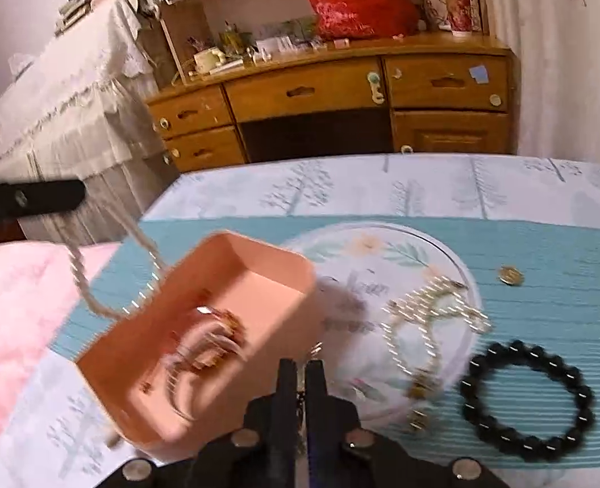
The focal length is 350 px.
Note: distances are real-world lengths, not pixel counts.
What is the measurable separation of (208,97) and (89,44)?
69.7 centimetres

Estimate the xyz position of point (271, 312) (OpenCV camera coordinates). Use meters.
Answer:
(-0.023, 0.055, 0.277)

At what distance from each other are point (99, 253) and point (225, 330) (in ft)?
2.00

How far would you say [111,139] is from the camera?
3.754 ft

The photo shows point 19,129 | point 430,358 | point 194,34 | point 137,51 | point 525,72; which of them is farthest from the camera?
point 19,129

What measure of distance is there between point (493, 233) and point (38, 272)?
0.99 meters

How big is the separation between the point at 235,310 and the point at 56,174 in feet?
5.28

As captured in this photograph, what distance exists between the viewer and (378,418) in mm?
188

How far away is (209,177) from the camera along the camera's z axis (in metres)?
0.52

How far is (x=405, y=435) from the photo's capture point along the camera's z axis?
17.5cm

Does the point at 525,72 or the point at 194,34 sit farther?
the point at 194,34

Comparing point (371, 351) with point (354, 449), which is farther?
point (371, 351)

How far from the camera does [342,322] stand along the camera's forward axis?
25.4 cm

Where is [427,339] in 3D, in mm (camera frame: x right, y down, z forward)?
(89, 65, 222)

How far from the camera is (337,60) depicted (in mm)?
848

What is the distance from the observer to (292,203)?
0.40 meters

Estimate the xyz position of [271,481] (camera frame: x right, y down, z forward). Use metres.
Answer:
(-0.007, 0.054, 0.066)

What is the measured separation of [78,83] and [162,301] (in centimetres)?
142.0

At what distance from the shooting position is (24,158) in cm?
140.4

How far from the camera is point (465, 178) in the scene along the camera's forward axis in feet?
1.19

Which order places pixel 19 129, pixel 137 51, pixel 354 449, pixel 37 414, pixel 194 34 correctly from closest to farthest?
pixel 354 449, pixel 37 414, pixel 137 51, pixel 194 34, pixel 19 129

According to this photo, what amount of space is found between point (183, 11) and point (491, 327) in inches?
61.44

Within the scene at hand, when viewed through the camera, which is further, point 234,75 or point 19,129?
point 19,129
